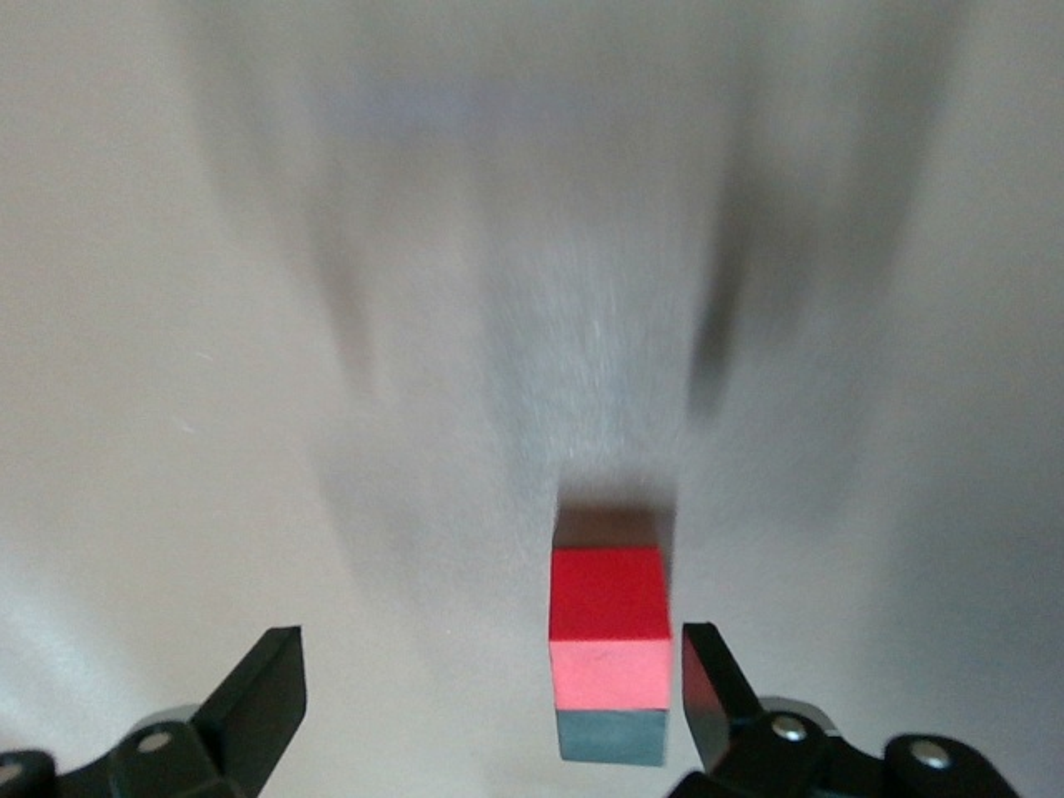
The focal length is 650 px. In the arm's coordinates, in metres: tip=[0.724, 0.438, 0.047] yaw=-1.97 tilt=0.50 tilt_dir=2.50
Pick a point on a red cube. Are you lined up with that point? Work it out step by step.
Red cube: at (607, 630)
Going straight down, the gripper lands at: (520, 502)
Offset right in the picture ≈ 0.029 m
Offset up in the picture ≈ -0.008 m
Picture right, in the arm's axes = (cos(yaw), sin(yaw)) = (cos(-1.97), sin(-1.97)) = (-0.389, -0.921)
Picture up, in the arm's axes = (-sin(yaw), cos(yaw)) = (0.921, -0.389)
Move = offset right × picture right + offset up × picture up = 0.029 × (-0.389, -0.921) + (-0.008) × (0.921, -0.389) = (-0.019, -0.024) m
Goal = tip + move = (0.724, 0.438) + (-0.019, -0.024) = (0.705, 0.414) m
Distance to move = √((-0.019)² + (-0.024)²) = 0.031 m
Lined up (within 0.02 m)? 0.031 ≥ 0.02, so no
